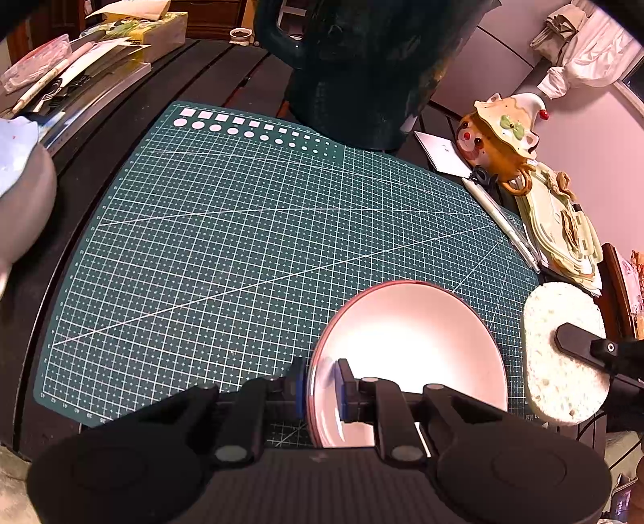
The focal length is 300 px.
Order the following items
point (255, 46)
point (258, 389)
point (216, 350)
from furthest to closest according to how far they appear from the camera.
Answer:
point (255, 46) → point (216, 350) → point (258, 389)

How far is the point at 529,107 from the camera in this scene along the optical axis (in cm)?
23.8

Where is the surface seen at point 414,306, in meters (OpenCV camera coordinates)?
(0.053, 0.006, 0.160)

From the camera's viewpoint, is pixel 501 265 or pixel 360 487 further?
pixel 501 265

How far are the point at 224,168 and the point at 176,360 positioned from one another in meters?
0.151

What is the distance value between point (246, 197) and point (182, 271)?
2.93 inches

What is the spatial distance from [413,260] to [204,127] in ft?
0.721

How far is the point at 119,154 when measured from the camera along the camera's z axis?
194 mm

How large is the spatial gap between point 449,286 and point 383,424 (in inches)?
7.64

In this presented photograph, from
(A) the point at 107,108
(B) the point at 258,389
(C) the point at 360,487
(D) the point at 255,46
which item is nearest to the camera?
(C) the point at 360,487

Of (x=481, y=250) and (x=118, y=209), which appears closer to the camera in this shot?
(x=118, y=209)

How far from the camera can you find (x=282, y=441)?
0.516ft

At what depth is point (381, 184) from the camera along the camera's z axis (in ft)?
0.851

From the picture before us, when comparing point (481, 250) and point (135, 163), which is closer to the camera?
point (135, 163)

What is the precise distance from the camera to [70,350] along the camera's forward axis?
0.135 meters

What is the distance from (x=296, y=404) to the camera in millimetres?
97

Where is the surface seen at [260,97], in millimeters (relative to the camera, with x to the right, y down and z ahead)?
(-64, -213, 268)

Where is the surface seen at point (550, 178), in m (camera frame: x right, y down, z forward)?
(0.364, -0.183, 0.341)

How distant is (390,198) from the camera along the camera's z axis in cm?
25.6

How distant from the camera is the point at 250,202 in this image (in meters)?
0.211

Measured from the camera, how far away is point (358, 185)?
0.250m

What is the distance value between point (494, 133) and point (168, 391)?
1.314 ft

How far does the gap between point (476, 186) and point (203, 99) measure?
0.318m
